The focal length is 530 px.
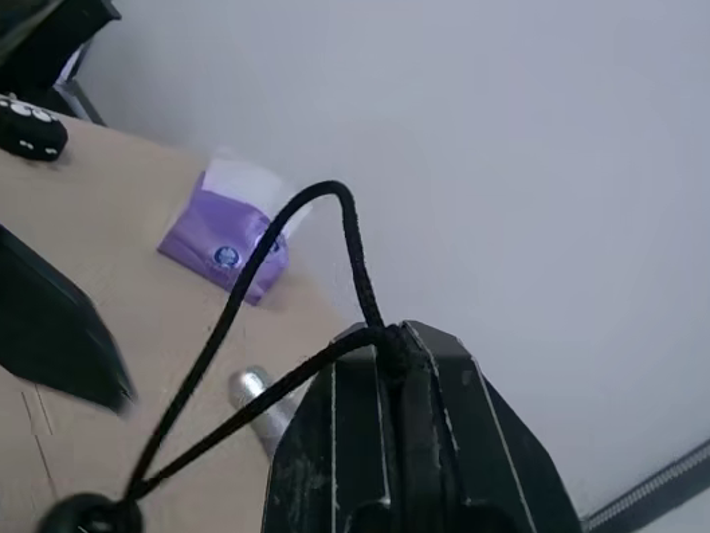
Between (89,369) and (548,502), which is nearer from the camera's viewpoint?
(548,502)

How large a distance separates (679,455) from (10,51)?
115.7 cm

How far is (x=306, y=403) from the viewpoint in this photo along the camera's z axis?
0.242 ft

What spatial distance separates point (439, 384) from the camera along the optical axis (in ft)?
0.239

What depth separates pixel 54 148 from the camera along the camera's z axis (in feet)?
1.616

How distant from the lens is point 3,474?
0.257m

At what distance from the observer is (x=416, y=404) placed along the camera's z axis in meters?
0.071

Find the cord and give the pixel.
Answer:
(238,298)

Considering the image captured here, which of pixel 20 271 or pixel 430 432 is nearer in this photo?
pixel 430 432

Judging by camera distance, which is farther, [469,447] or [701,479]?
[701,479]

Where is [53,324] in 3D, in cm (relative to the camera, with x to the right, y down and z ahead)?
(-7.3, 1.4, 12.3)

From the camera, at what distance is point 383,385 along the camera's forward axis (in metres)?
0.076

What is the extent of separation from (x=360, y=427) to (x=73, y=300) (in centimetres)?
8.9

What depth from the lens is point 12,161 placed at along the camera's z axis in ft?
1.505

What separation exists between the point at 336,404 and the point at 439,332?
0.90 inches

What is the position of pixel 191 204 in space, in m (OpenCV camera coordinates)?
(-0.150, -0.056, 0.479)

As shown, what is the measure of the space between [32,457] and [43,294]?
20.5 cm

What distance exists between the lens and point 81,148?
545mm
